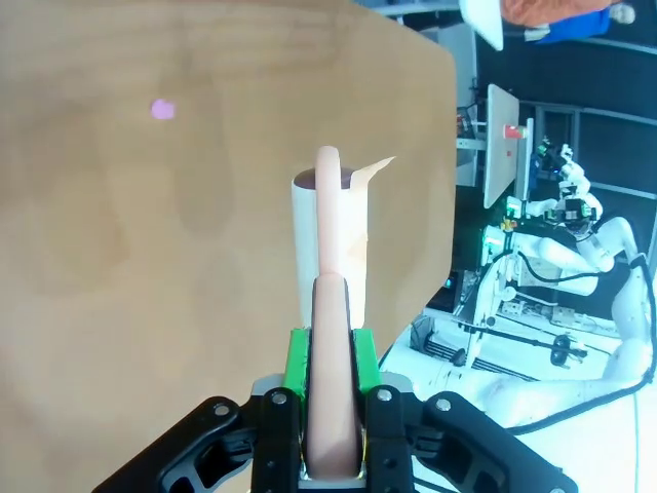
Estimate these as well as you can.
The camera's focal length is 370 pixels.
Distance from camera to the table at <155, 204>: does it exceed 20 in? Answer in JSON. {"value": false}
Of the two, the surface at <190, 102> and the roll at <307, 241>, which one is farther back? Answer in JSON. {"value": "surface at <190, 102>"}
How far back from the lens is the surface at <336, 249> (inches)? Answer in JSON. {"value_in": 6.7}
How distant is the table at <155, 204> from the roll at <307, 241> (inches)? Answer in JSON. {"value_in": 5.5}
the depth at the surface at <206, 417> (inches)? Answer in JSON. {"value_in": 3.8}
How far from the camera would you say the surface at <563, 268> is (inches)? Answer in JSON. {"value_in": 62.5}
delta depth the surface at <606, 316> vs the surface at <117, 361> (inches)? Answer in JSON. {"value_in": 137.6}
